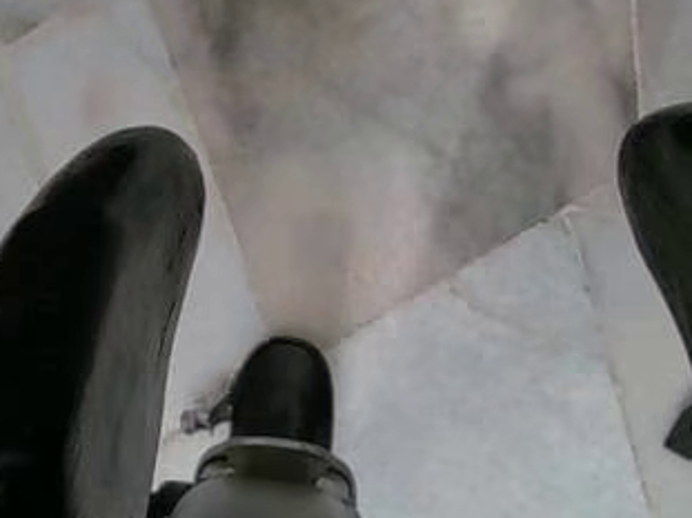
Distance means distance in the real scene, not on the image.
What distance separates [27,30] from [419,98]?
0.296m

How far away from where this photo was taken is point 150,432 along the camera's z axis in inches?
3.32

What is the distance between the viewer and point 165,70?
64.5 cm

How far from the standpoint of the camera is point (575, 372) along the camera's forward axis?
0.666 meters

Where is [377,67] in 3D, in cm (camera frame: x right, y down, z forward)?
(2.3, -14.0, 65.1)

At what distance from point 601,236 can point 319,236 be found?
0.664 feet

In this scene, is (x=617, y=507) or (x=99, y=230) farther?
(x=617, y=507)

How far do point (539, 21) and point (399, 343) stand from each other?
0.256 metres

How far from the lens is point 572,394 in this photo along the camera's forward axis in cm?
66.6

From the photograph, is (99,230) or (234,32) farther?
(234,32)

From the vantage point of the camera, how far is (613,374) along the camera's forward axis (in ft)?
2.187

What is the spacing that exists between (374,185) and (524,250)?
11.6cm

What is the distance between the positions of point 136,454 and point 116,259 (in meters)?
0.018

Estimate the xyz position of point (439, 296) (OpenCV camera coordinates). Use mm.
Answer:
(67, 26, 660)

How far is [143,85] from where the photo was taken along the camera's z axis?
0.644m

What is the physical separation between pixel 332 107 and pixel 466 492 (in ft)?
0.951

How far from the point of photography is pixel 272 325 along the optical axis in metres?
0.657

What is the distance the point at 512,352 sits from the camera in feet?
2.177

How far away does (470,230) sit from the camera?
2.162 ft

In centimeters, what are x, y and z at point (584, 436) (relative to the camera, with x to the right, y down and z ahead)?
(16.7, 12.4, 66.8)
